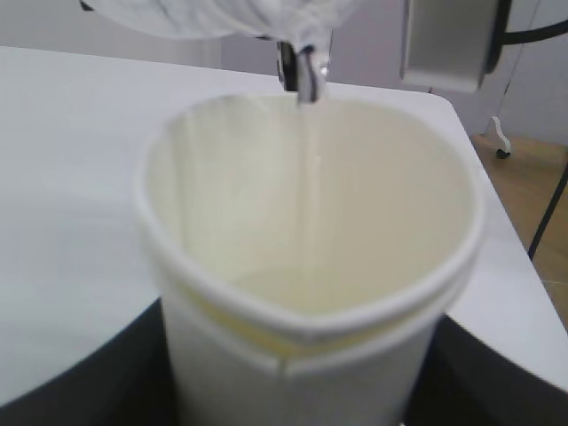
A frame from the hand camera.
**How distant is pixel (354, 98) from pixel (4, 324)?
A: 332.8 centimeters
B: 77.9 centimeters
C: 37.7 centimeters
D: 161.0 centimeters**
C: 37.7 centimeters

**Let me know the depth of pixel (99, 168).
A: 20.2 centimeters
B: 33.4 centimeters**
B: 33.4 centimeters

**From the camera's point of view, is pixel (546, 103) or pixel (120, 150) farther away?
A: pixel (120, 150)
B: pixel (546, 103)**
B: pixel (546, 103)

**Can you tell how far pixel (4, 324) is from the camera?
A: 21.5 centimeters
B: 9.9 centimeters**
A: 21.5 centimeters

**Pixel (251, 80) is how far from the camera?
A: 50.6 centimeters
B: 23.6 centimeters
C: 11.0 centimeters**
A: 50.6 centimeters

